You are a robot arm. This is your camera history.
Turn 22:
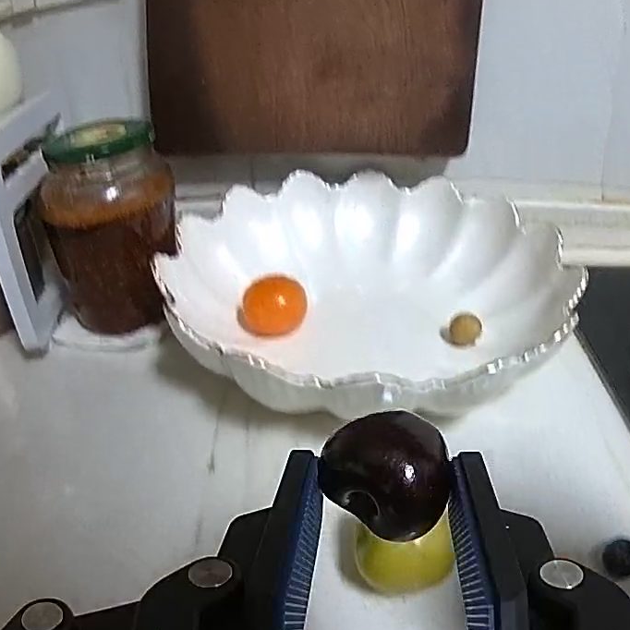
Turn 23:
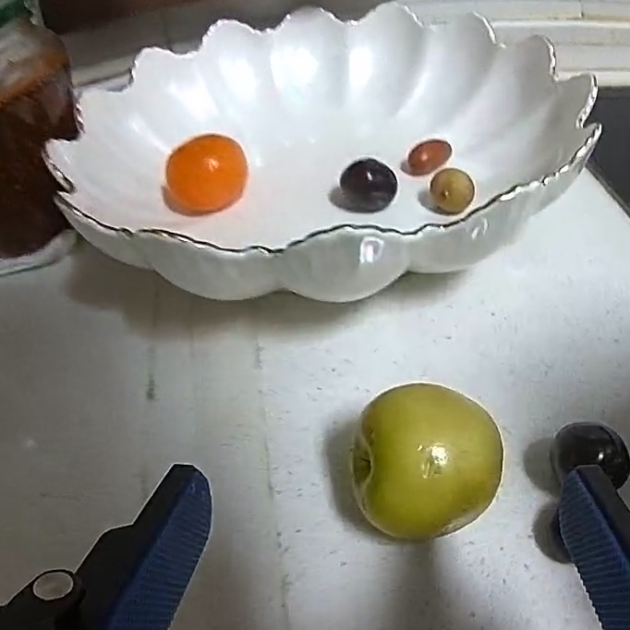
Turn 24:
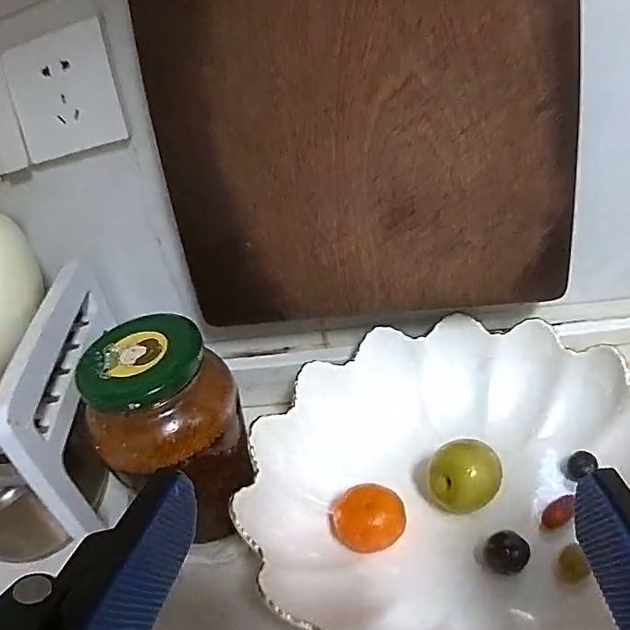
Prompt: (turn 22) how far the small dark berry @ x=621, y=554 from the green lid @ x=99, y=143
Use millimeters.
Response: 389

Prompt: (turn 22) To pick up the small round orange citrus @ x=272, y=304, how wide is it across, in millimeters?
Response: 47

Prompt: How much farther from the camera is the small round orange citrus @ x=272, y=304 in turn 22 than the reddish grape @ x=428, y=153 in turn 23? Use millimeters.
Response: 72

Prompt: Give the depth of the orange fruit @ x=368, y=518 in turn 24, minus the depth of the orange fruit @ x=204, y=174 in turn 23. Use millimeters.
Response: 55

